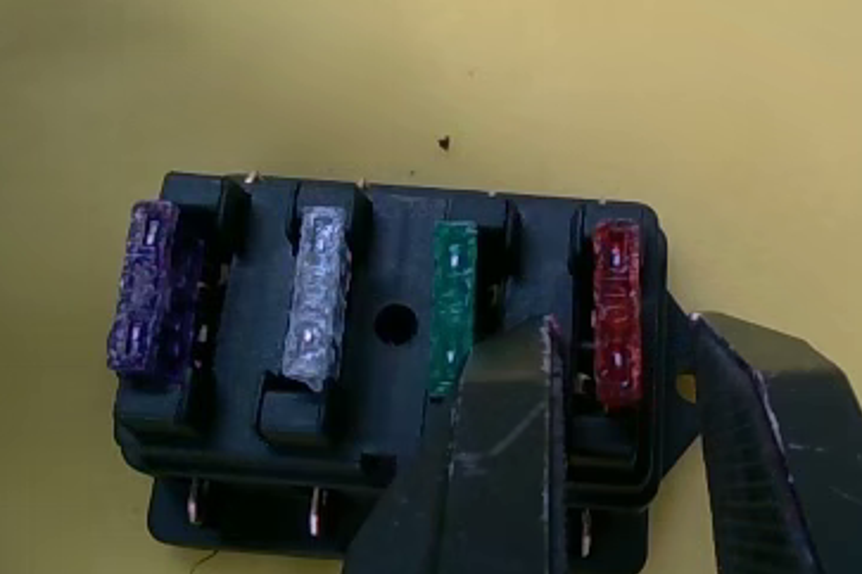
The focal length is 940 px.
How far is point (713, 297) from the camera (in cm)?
13.2
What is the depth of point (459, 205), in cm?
11.4
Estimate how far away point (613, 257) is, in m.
0.108
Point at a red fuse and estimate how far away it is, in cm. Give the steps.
Location: (613, 311)
Opposite edges: (617, 224), (617, 409)
Apparent size = 409 - 224 = 185 px
Actual size ~ 2.1 cm
Depth = focal length * actual size / apparent size = 940 * 2.1 / 185 = 10.7 cm
